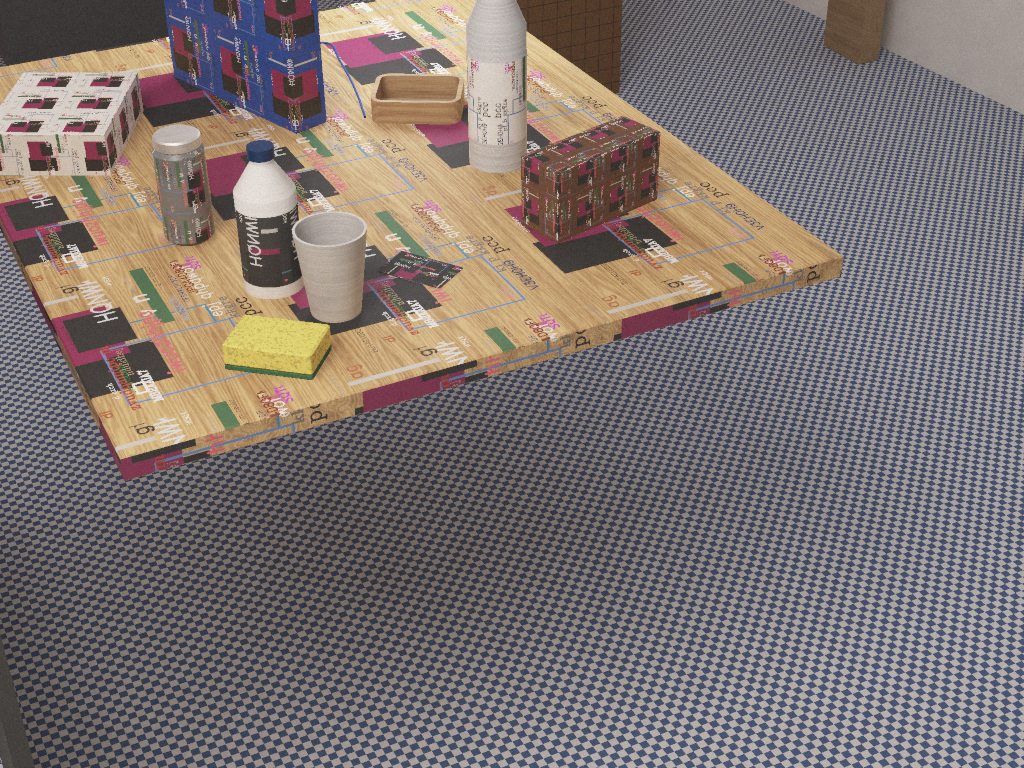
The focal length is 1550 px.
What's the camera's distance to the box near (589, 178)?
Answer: 184 cm
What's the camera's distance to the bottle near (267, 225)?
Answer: 170 cm
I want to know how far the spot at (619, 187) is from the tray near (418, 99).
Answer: 44 cm
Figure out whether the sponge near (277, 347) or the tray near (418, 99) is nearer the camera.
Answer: The sponge
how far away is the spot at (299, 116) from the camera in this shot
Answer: 211 cm
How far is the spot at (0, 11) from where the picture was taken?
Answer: 429 cm
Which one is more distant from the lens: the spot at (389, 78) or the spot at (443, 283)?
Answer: The spot at (389, 78)
